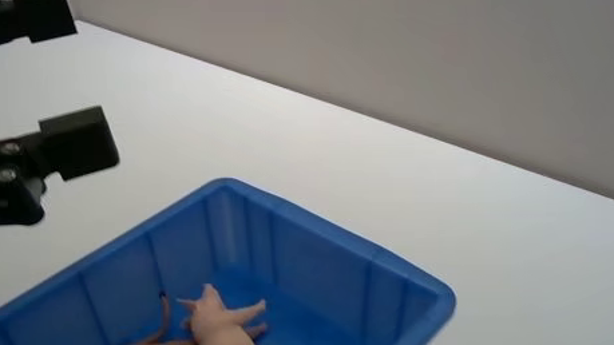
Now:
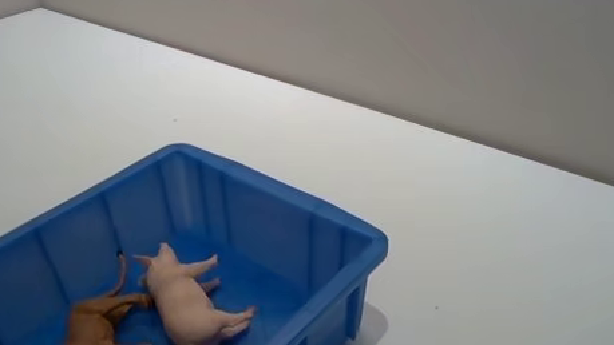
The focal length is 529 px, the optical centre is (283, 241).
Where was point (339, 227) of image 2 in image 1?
[400, 279]
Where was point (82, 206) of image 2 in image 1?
[125, 247]
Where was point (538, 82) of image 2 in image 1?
[605, 111]
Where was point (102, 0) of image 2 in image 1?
[140, 13]
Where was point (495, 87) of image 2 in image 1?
[556, 115]
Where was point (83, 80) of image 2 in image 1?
[121, 98]
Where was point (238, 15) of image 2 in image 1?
[281, 32]
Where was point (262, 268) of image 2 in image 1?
[311, 311]
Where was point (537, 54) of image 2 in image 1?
[605, 82]
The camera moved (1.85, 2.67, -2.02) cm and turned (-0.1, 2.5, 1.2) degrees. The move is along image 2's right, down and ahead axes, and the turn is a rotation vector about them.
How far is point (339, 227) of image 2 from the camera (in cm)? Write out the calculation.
Same point in image 1: (400, 279)
Lens distortion: small
With the camera's turn undone = (400, 279) rotated by (0.1, -2.5, -1.2) degrees = (377, 276)
Parallax in y = 276 - 227 = 49 px
Pixels from centre = 276 - 241 = 35 px
Depth = (focal length * move down - pixels from centre * move ahead) / parallax = (529 * 2.67 - 35 * (-2.02)) / 49 = (1412.43 - (-70.7)) / 49 = 1483.13 / 49 = 30.3 cm
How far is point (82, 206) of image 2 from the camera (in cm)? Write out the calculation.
Same point in image 1: (125, 247)
Lens distortion: small
With the camera's turn undone = (125, 247) rotated by (0.1, -2.5, -1.2) degrees = (100, 250)
Parallax in y = 250 - 206 = 44 px
Pixels from centre = 250 - 241 = 9 px
Depth = (focal length * move down - pixels from centre * move ahead) / parallax = (529 * 2.67 - 9 * (-2.02)) / 44 = (1412.43 - (-18.18)) / 44 = 1430.61 / 44 = 32.5 cm
